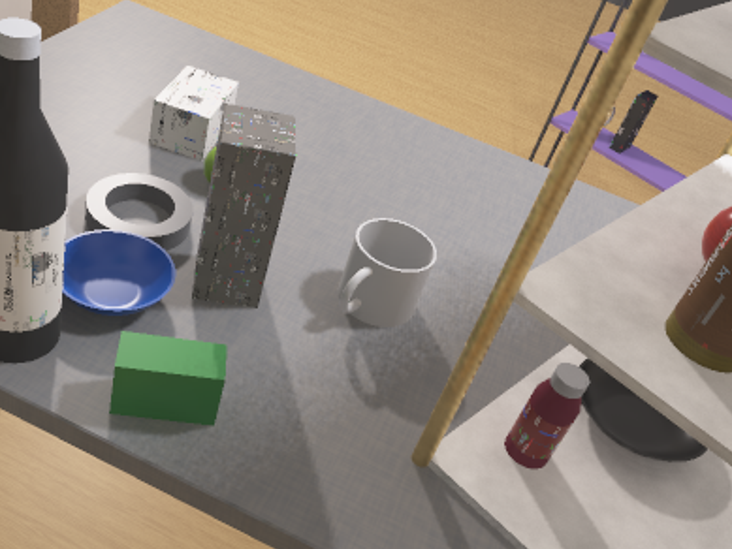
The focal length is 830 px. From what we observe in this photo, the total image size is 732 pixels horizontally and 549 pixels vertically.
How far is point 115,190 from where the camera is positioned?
90.6cm

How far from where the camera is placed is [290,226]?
0.974 m

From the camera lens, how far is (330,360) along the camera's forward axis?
824mm

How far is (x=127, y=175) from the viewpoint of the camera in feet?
3.032

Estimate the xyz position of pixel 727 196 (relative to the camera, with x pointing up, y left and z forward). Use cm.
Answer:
(7.7, -35.3, 83.8)

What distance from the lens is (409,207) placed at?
1.073 metres

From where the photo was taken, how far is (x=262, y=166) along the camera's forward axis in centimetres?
74.0

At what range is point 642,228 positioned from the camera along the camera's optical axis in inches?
29.36

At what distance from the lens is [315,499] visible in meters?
0.695

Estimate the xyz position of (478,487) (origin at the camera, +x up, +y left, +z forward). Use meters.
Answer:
(-0.188, -0.098, 0.740)

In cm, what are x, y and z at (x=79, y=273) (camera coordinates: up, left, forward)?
(0.1, 28.7, 81.0)

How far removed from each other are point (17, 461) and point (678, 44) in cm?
149.3

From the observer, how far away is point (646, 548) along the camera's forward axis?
742mm

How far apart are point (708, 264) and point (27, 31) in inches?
19.81
